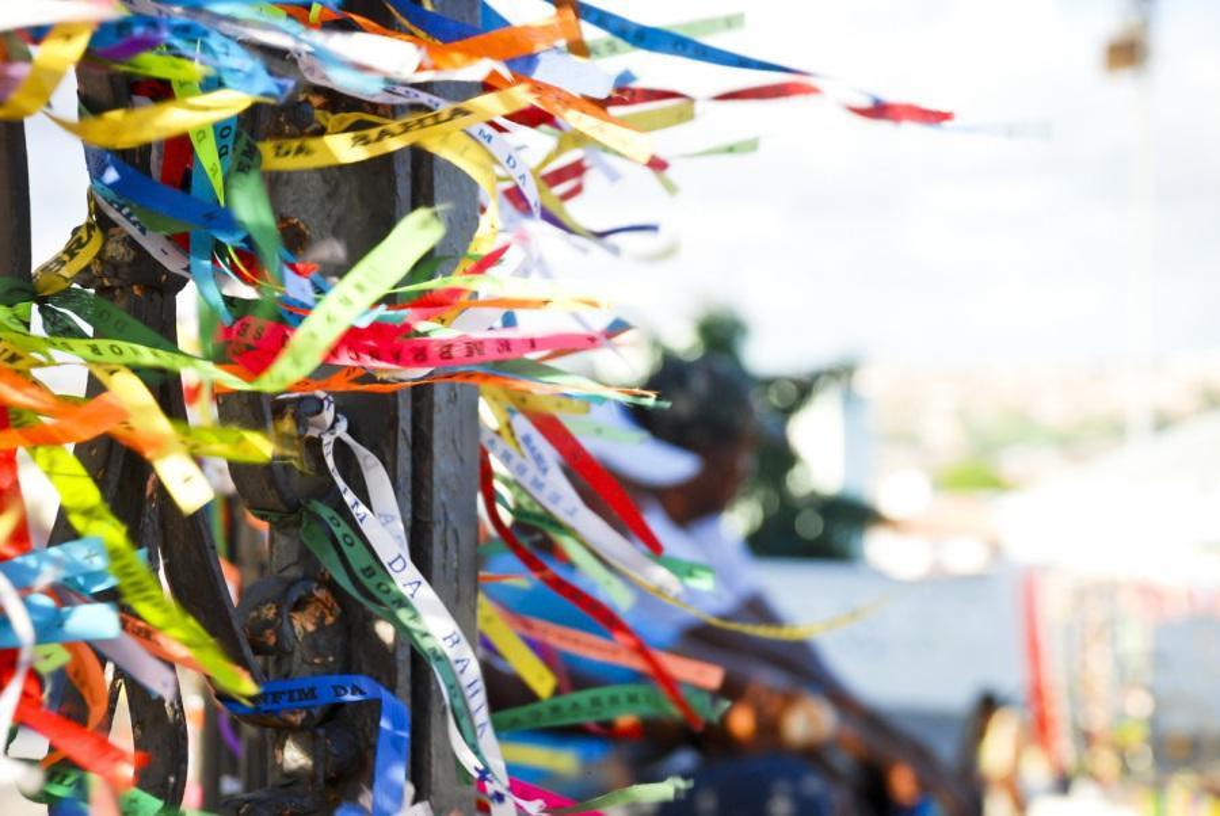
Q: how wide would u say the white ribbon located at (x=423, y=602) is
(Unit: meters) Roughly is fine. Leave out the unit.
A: 0.01
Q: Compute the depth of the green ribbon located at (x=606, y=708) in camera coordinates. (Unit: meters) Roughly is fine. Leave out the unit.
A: 0.81
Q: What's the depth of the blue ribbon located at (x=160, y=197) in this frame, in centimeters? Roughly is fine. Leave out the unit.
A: 66
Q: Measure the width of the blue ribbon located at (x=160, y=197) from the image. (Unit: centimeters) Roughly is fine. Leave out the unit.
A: 1
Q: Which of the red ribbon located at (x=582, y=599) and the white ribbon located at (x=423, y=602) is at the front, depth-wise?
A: white ribbon
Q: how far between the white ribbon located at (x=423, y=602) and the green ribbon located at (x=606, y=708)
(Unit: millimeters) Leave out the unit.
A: 132
